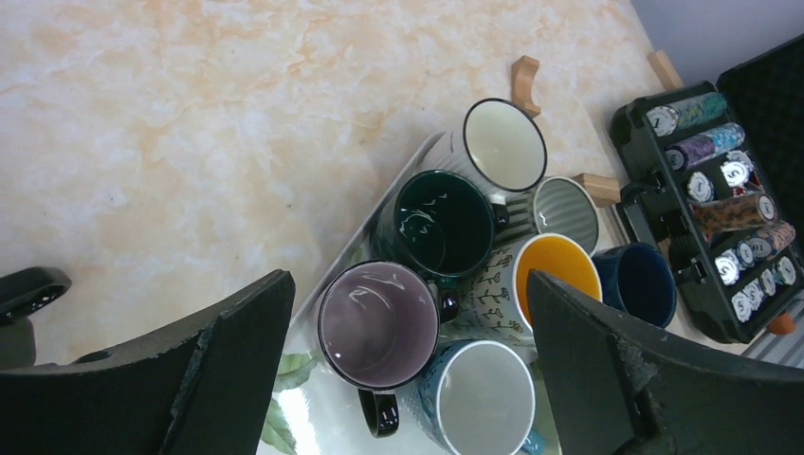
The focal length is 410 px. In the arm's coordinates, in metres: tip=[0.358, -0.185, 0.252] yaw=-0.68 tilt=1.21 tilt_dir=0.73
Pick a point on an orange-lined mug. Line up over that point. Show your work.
Orange-lined mug: at (492, 318)
Going straight down, the gripper lands at: (308, 324)
Error right in the picture ≈ 0.128 m
Error up in the picture ≈ 0.003 m
Picture right, in the arm's axes = (cos(yaw), sin(yaw)) = (cos(-0.68), sin(-0.68)) = (0.778, -0.629)
Picture up, in the arm's axes = (-sin(yaw), cos(yaw)) = (0.629, 0.778)
Move = error right · picture right + error up · picture up = 0.128 · (0.778, -0.629) + 0.003 · (0.629, 0.778) = (0.101, -0.078) m
Target = tip + move = (0.358, -0.185) + (0.101, -0.078) = (0.459, -0.263) m
Distance to move = √(0.101² + (-0.078)²) = 0.128 m
Lined up before moving (within 0.02 m)? 0.128 ≥ 0.02, so no
